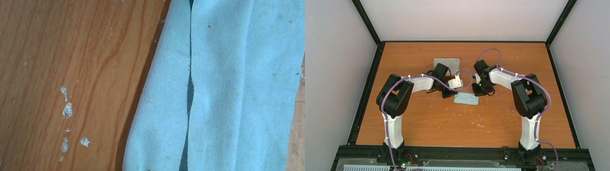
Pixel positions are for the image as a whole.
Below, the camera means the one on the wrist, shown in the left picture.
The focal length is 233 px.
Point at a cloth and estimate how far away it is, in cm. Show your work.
Position in the image: (236, 101)
Endpoints: (144, 89), (292, 117)
Apparent size = √((292 - 144)² + (117 - 89)²) = 151 px
True size ≈ 6.7 cm
Distance = focal length × true size / apparent size = 233 × 6.7 / 151 = 10.3 cm
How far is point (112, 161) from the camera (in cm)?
10.1
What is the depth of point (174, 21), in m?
0.11
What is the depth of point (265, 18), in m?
0.11
